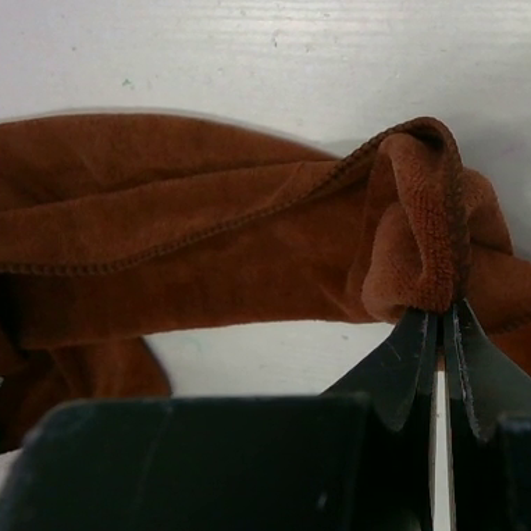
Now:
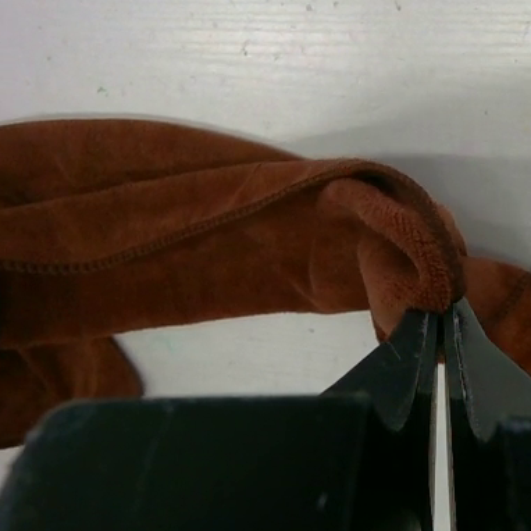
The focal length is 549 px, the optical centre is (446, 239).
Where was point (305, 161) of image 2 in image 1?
[338, 162]
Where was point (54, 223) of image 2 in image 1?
[81, 222]
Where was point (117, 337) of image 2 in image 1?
[146, 338]
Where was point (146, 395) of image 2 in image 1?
[173, 396]
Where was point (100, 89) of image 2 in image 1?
[126, 82]
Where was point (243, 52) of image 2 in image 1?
[273, 42]
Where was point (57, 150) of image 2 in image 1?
[83, 146]
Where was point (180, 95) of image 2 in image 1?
[207, 88]
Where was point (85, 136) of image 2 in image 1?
[111, 132]
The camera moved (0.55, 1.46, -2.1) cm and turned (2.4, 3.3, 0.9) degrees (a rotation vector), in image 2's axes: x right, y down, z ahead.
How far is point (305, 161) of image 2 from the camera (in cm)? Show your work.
Same point in image 1: (338, 162)
Lens distortion: small
With the camera's turn undone = (338, 162) rotated by (-2.4, -3.3, -0.9) degrees = (304, 186)
Disparity in y = 186 - 161 = 25 px
Pixels from centre = 186 - 239 = -53 px
Depth = (focal length * move down - pixels from centre * move ahead) / disparity = (549 * 1.46 - (-53) * (-2.1)) / 25 = (801.54 - 111.3) / 25 = 690.24 / 25 = 27.6 cm
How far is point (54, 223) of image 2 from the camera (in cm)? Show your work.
Same point in image 1: (81, 222)
Lens distortion: too large to triangulate
Depth ≈ 29.0 cm
